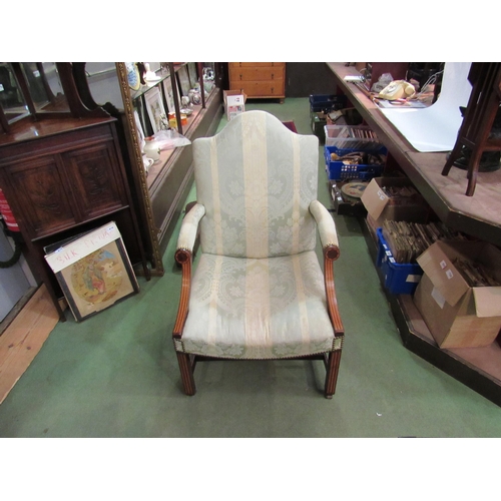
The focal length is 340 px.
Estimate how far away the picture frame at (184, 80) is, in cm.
386.6
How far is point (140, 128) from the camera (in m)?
2.358
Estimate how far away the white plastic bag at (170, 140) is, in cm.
275.8
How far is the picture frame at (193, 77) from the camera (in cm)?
426.2
